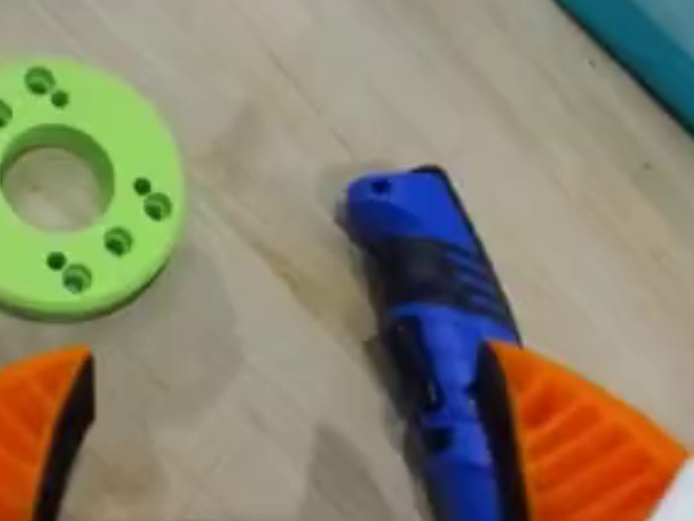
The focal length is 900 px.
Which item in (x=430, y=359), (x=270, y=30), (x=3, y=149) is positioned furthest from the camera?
(x=270, y=30)

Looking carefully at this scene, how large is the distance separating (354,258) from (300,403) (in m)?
0.063

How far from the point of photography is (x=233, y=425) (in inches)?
12.58

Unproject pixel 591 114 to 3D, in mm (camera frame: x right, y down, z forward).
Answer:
(111, -66, 431)

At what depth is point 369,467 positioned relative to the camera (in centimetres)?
33.9

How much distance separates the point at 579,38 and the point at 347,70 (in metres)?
0.126

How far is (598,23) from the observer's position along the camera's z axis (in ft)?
1.422

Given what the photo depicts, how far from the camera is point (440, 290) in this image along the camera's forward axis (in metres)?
0.329

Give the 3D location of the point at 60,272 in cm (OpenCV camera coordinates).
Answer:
(-9.3, 0.4, 28.6)

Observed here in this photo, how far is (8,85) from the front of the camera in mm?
294

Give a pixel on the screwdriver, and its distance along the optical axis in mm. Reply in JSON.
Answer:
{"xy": [453, 403], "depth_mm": 321}

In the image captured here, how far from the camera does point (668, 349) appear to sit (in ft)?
1.365

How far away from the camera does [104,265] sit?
29.2 cm

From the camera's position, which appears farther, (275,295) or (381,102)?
(381,102)

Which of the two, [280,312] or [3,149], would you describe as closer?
[3,149]

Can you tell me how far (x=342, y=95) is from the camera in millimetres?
375

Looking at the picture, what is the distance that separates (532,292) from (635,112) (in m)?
0.113

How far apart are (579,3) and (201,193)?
0.208 metres
